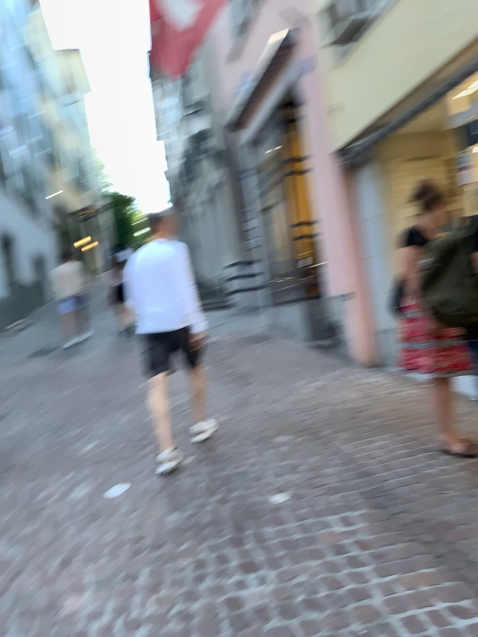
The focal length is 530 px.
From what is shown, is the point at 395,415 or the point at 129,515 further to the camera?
the point at 395,415

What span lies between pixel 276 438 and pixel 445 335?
1473mm

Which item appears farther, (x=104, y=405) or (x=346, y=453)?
(x=104, y=405)

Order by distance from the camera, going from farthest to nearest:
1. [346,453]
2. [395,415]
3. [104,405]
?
[104,405] → [395,415] → [346,453]

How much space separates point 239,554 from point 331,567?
43 cm

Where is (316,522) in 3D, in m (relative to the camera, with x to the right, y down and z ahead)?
(0.40, 1.08, 2.73)

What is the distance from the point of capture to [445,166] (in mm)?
4152

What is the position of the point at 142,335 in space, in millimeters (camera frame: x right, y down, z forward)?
(-664, 169, 3672)

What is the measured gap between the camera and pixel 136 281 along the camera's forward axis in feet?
12.1

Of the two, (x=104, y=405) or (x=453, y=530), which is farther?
(x=104, y=405)

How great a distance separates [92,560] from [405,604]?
145cm

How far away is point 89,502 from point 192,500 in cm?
63

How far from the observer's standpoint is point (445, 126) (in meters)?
4.22

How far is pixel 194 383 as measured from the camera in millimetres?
4293

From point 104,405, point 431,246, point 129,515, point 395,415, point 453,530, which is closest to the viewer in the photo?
point 453,530

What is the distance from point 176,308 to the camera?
3732 mm

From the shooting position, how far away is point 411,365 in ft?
11.0

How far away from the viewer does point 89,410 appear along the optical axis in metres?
4.69

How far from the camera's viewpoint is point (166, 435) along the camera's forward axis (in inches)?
151

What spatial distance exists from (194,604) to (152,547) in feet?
1.80

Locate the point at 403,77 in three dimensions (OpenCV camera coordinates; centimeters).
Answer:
(130, -185, 418)

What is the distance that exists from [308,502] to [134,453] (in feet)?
4.88

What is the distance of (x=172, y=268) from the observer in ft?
12.3
